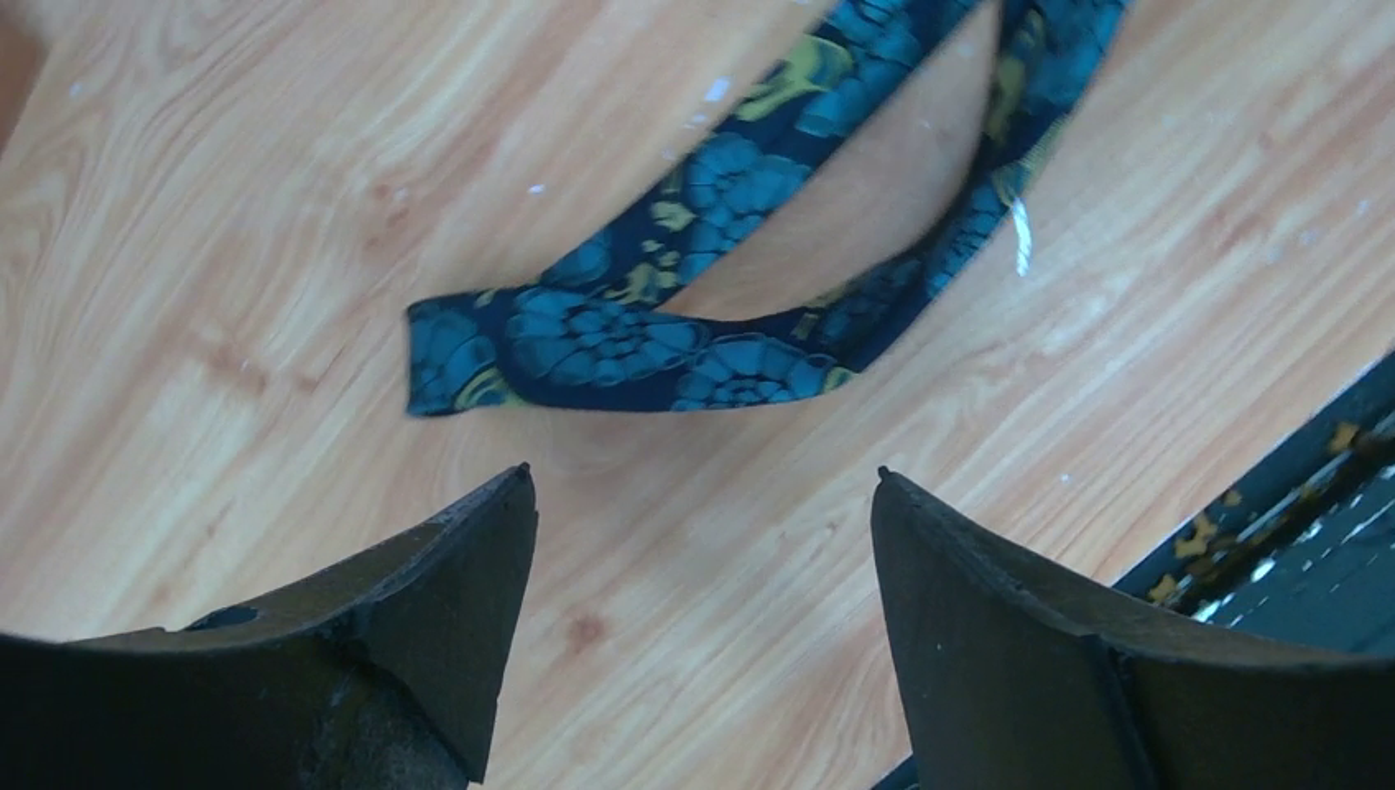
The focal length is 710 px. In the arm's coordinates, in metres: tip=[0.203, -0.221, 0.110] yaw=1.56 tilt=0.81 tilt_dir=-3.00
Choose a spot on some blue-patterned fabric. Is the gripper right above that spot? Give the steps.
Blue-patterned fabric: at (565, 341)
Where the gripper would land: (749, 427)
Gap right in the image ≈ -0.050 m
Gap up in the image ≈ 0.028 m
Image right, in the arm's axes = (cos(yaw), sin(yaw)) = (cos(1.56), sin(1.56)) = (0.011, 1.000)
Image up, in the arm's axes = (-sin(yaw), cos(yaw)) = (-1.000, 0.011)
Move = gap right × image right + gap up × image up = -0.050 × (0.011, 1.000) + 0.028 × (-1.000, 0.011) = (-0.029, -0.050) m
New position = tip + move = (0.203, -0.221) + (-0.029, -0.050) = (0.174, -0.271) m
Length of the move = √((-0.029)² + (-0.050)²) = 0.058 m
Lined up (within 0.02 m)? 0.058 ≥ 0.02, so no
